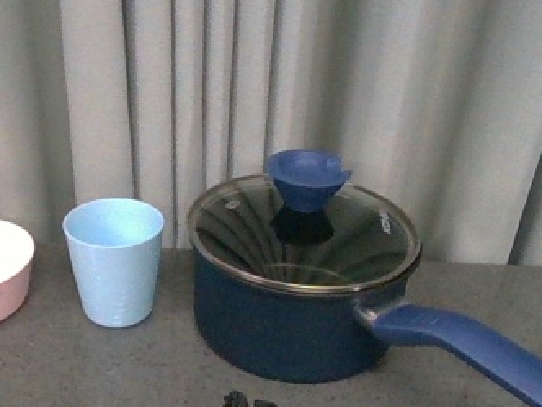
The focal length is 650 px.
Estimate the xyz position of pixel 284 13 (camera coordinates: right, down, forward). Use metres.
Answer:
(0.009, -0.150, 0.546)

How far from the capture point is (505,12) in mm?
573

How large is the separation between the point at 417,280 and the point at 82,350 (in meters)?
0.324

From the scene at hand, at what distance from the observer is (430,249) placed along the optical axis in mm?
695

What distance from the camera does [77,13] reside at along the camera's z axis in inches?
20.17

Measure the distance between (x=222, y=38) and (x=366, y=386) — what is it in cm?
29.5

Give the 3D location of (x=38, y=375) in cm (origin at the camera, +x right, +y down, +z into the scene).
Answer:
(-17.2, 12.6, 45.5)

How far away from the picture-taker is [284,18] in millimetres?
548

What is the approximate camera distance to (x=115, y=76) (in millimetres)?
539

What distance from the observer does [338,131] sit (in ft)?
2.063

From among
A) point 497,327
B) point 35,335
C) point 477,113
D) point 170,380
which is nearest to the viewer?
point 170,380

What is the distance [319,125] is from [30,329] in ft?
1.032

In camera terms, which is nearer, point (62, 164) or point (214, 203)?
point (214, 203)

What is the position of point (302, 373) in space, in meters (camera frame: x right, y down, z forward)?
(0.023, 0.123, 0.468)

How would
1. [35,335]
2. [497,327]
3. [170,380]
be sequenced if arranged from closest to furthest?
[170,380] < [35,335] < [497,327]

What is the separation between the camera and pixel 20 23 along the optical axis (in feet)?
1.756

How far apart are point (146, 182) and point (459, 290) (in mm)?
307

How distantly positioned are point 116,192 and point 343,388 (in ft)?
0.882

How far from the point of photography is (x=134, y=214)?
552mm

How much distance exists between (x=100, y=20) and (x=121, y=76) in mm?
48

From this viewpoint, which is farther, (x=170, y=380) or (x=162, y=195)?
(x=162, y=195)

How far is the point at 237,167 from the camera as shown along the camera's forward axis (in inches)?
23.93

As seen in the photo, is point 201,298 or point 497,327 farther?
point 497,327
